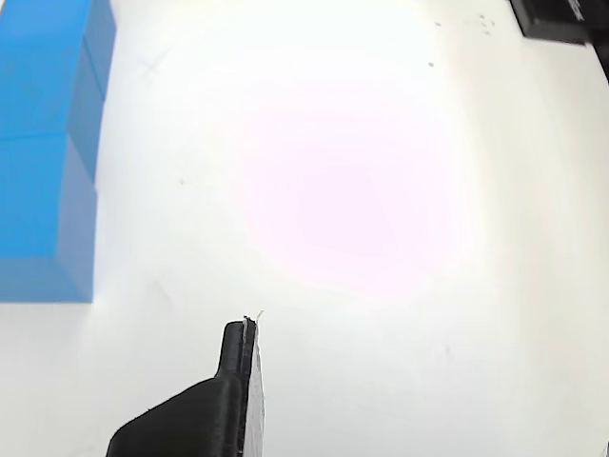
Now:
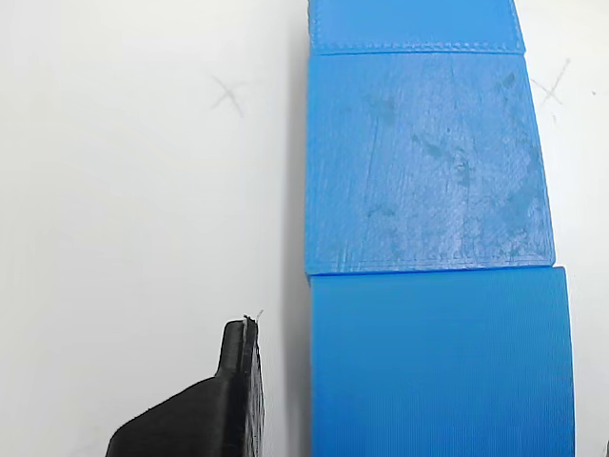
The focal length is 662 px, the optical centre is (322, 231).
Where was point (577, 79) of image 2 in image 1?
[171, 65]
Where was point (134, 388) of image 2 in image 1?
out of view
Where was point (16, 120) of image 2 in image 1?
out of view
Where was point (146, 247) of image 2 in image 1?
out of view
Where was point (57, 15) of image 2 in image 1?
out of view
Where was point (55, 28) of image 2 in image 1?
out of view
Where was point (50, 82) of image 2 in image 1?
out of view
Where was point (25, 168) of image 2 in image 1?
out of view
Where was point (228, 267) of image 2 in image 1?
out of view
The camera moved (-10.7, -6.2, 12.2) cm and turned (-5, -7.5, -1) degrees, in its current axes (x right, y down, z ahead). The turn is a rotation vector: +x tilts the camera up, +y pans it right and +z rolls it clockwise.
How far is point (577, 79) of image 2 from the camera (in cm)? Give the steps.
Same point in image 1: (171, 65)
Lens distortion: too large to triangulate
Depth by eye ≈ 17.7 cm
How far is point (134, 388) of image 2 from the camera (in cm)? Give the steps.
Same point in image 1: out of view, so can't triangulate
Depth by eye ≈ 15.3 cm
